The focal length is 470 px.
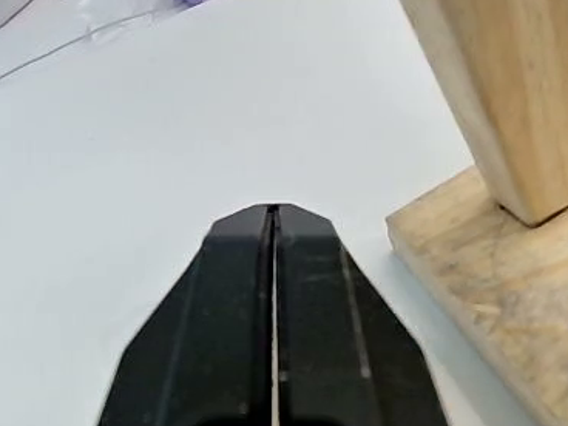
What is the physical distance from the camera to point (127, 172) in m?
0.278

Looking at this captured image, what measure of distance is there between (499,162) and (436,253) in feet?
0.110

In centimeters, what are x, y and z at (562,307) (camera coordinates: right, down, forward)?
(6.9, 2.3, 12.0)

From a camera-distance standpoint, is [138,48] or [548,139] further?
[138,48]

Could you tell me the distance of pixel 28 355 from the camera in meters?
0.217

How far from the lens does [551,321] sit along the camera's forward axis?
0.120 meters

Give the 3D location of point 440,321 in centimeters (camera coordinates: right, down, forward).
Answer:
(5.1, 3.6, 15.8)

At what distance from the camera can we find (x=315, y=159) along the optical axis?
0.750 feet

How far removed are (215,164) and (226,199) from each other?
0.096 feet

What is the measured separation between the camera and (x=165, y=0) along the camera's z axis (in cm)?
41.8

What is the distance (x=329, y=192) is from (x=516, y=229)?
0.089 metres

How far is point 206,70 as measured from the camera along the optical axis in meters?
0.320

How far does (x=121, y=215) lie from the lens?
25.5 centimetres

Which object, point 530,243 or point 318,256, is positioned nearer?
point 318,256

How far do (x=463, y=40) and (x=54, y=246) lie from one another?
0.778 ft

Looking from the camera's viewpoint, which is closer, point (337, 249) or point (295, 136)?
point (337, 249)

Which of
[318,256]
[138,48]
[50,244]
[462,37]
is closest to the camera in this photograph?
[318,256]

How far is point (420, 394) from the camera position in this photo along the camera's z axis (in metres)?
0.057

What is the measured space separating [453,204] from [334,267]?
92 mm

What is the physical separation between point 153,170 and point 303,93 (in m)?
0.098

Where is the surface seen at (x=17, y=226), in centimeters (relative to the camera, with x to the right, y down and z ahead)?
(-16.4, 0.8, 28.3)

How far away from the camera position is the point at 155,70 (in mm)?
347

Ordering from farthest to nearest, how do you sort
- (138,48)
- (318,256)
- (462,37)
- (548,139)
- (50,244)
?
(138,48), (50,244), (548,139), (462,37), (318,256)
